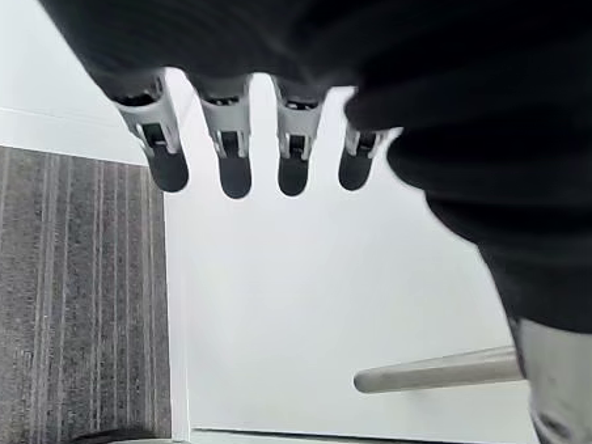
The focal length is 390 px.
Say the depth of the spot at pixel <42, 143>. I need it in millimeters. 619 mm
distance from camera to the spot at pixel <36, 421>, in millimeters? 522 mm
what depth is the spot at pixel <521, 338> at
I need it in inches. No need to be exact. 3 in
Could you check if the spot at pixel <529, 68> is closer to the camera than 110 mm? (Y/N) Y
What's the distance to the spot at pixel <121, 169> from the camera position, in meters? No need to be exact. 0.67 m
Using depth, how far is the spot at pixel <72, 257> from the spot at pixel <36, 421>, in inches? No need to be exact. 8 in
